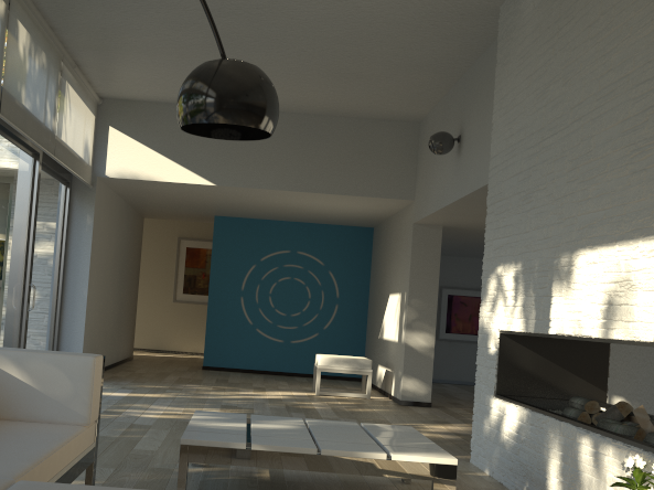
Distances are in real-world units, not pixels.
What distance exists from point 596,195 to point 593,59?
2.24 feet

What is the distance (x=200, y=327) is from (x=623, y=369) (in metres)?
9.52

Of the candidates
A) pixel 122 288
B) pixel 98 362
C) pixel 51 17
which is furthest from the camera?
pixel 122 288

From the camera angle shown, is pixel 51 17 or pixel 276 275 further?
pixel 276 275

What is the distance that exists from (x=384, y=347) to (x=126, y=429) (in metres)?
5.79

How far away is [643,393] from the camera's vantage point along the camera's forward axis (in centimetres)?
903

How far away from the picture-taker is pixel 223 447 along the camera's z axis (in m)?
4.25

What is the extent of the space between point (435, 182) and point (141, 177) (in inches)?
124

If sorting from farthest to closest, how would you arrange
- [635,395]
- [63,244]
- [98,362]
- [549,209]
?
[63,244]
[635,395]
[549,209]
[98,362]

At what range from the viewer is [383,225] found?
13.1 meters

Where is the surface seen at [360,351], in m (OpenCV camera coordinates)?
(0.46, 1.51, 13.93)

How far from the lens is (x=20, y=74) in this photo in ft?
23.0

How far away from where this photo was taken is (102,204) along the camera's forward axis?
10848 mm

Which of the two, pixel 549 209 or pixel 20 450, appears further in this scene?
pixel 549 209

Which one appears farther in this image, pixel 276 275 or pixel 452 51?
pixel 276 275

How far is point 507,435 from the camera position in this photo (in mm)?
5653

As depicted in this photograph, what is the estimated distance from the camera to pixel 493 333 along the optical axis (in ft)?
20.3

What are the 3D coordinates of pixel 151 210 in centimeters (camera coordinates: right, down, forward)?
(-249, -49, 1374)

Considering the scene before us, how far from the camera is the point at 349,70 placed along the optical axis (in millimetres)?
8645

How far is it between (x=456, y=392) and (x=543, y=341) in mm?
7357

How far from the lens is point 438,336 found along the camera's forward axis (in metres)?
15.1

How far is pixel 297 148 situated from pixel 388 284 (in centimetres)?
242

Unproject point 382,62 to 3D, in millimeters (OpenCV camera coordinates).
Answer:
(458, -1534, 8324)
